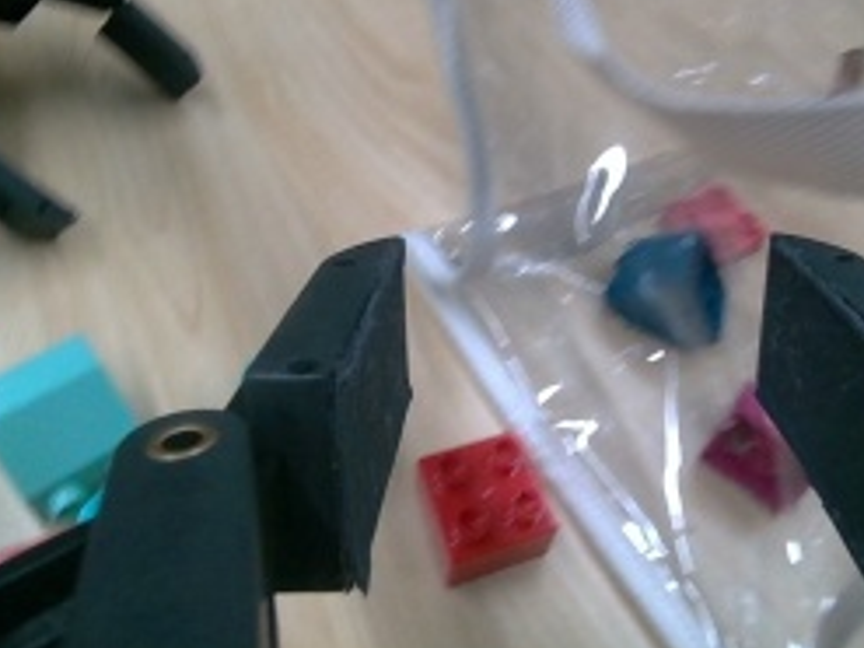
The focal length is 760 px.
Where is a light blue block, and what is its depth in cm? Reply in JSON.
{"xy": [47, 411], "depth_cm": 19.8}
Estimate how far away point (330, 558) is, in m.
0.073
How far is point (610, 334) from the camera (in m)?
0.275
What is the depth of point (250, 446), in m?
0.066
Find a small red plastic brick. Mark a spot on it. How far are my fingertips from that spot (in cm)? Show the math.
Where the fingertips would meet: at (583, 283), depth ≈ 11.2 cm
Small red plastic brick: at (494, 527), depth ≈ 20.6 cm
Forward = object depth - fingertip depth = 20.6 - 11.2 = 9.4 cm
Right of the fingertips ≈ -1.7 cm
Down from the fingertips ≈ 7.2 cm
Distance = √(forward² + right² + down²) = √(9.4² + (-1.7)² + 7.2²) = 12.0 cm
